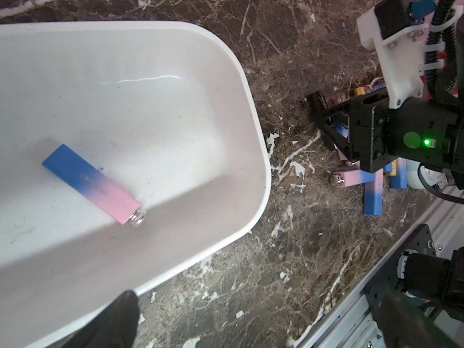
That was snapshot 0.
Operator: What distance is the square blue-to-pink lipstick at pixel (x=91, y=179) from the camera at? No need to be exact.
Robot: about 19 cm
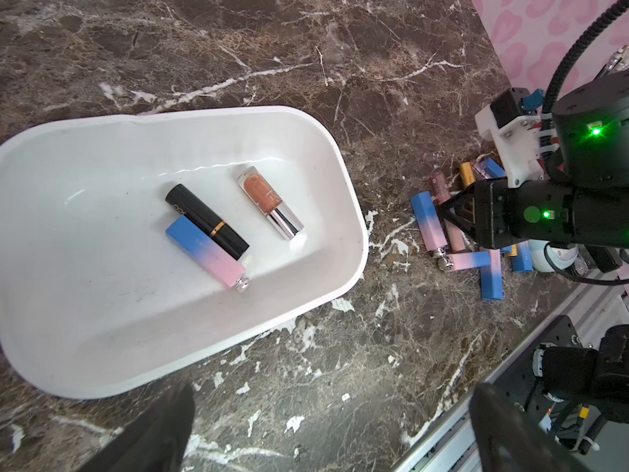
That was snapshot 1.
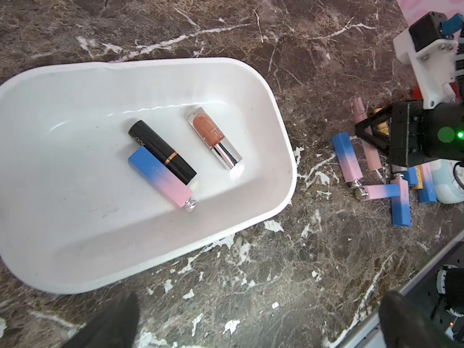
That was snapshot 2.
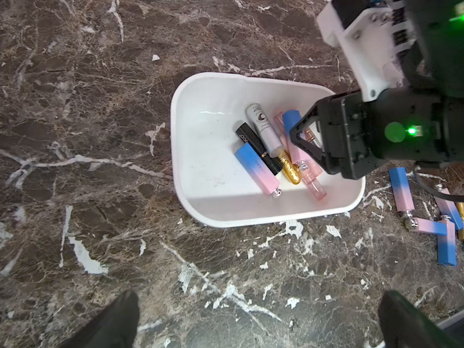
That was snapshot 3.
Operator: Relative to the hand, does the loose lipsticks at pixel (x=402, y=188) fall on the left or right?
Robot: right
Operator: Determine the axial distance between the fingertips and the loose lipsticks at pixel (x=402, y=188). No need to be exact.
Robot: about 30 cm
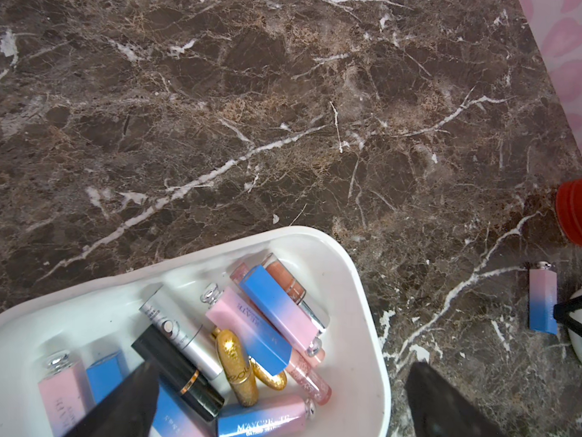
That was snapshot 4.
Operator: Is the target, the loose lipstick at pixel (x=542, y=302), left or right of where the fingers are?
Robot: right
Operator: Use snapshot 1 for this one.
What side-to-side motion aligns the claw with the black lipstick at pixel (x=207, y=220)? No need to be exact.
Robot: left: 11 cm
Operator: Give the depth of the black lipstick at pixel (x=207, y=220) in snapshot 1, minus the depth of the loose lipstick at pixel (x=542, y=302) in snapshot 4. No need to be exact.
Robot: -9 cm
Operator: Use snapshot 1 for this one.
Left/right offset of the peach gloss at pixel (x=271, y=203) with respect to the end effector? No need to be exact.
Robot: left: 6 cm
